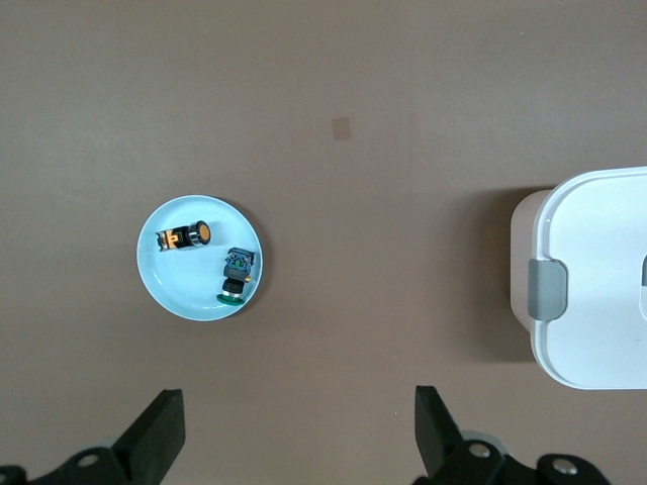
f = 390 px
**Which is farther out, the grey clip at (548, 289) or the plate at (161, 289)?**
plate

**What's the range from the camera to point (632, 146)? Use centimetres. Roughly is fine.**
51

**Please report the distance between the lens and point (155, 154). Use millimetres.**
556

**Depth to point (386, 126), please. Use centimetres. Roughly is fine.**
53

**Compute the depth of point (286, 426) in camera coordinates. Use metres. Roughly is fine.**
0.61

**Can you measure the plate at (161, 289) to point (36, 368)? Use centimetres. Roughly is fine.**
26

